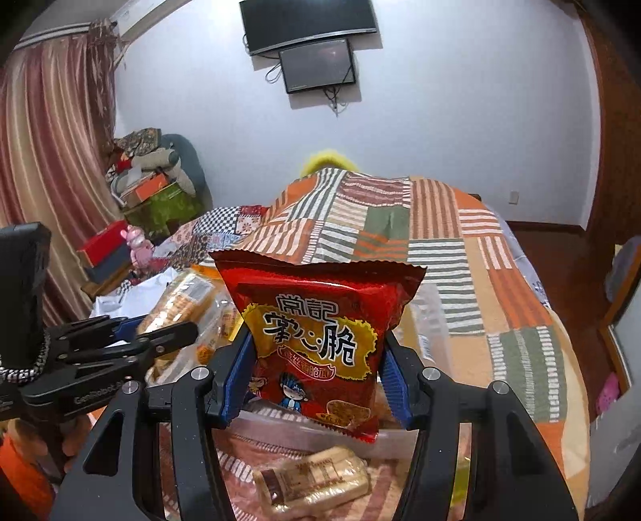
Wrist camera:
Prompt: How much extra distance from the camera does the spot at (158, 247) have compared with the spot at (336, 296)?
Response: approx. 929 millimeters

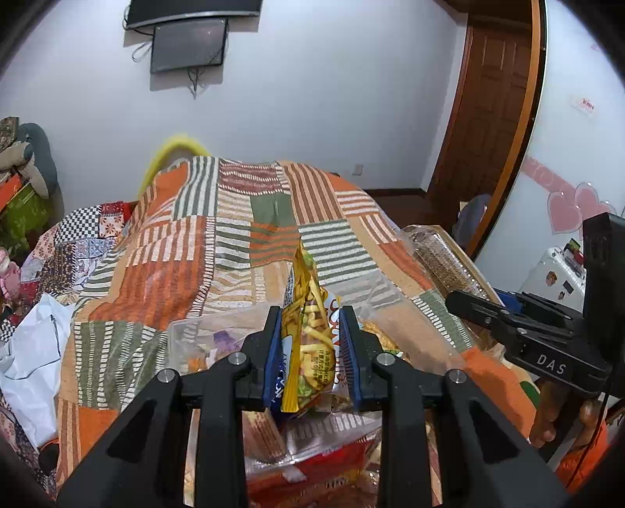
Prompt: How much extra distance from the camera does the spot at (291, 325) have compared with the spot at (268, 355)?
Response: approx. 22 millimeters

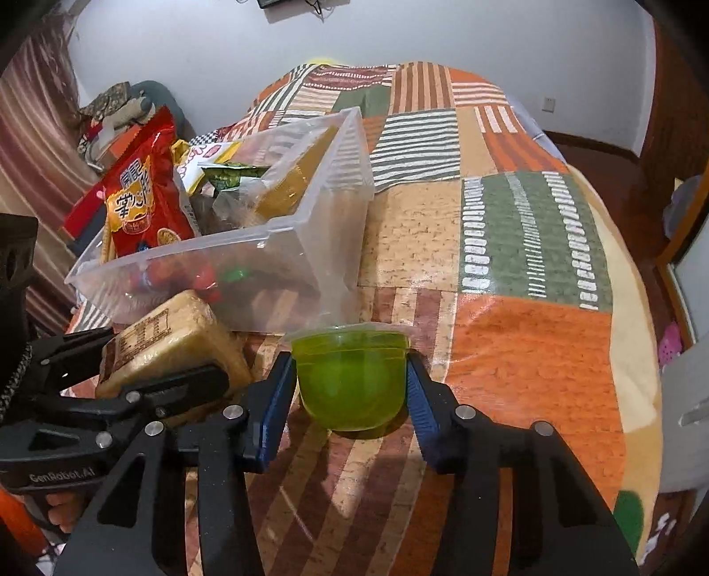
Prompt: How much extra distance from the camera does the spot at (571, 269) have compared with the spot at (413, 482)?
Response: approx. 30 millimeters

